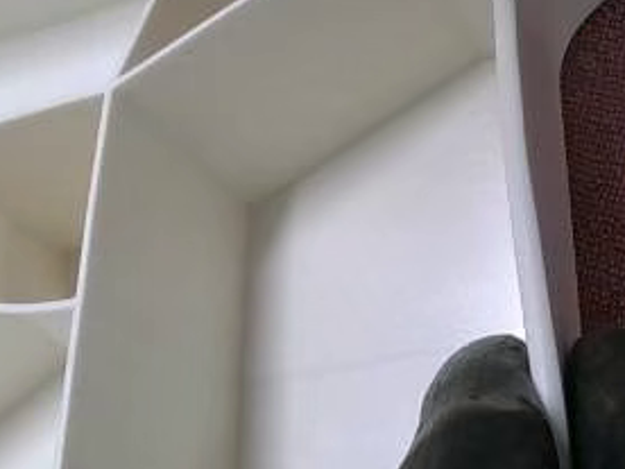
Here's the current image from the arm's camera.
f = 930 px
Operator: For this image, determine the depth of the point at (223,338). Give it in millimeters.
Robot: Around 150 mm.
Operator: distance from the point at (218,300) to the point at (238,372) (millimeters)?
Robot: Around 12 mm.
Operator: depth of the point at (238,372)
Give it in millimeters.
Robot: Around 150 mm.
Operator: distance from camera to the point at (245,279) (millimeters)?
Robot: Around 158 mm.
